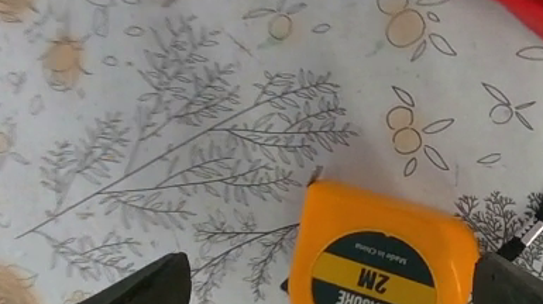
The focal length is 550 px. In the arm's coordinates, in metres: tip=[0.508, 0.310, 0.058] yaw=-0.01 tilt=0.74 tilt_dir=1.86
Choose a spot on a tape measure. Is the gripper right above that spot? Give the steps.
Tape measure: at (381, 270)
Spot straight below the gripper: (354, 242)
Error right in the picture ≈ 0.009 m
Error up in the picture ≈ -0.009 m
Picture right, in the arm's axes = (cos(yaw), sin(yaw)) = (cos(-0.01), sin(-0.01)) = (1.000, -0.010)
Picture up, in the arm's axes = (-sin(yaw), cos(yaw)) = (0.010, 1.000)
Move = error right × picture right + error up × picture up = 0.009 × (1.000, -0.010) + (-0.009) × (0.010, 1.000) = (0.009, -0.009) m
Goal = tip + move = (0.508, 0.310) + (0.009, -0.009) = (0.517, 0.301) m
Length of the move = √(0.009² + (-0.009)²) = 0.013 m
Lined up (within 0.02 m)? 0.013 < 0.02, so yes
